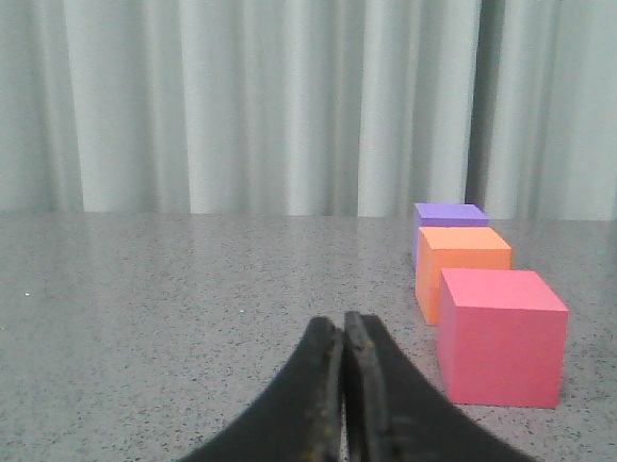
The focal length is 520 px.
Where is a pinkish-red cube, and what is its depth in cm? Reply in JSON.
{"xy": [503, 324], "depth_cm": 28.3}
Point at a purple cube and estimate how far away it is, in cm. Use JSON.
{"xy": [429, 215], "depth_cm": 48.1}
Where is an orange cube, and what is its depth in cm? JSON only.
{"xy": [445, 247], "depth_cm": 37.8}
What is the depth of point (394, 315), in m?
0.410
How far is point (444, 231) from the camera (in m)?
0.421
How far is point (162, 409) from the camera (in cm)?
29.0
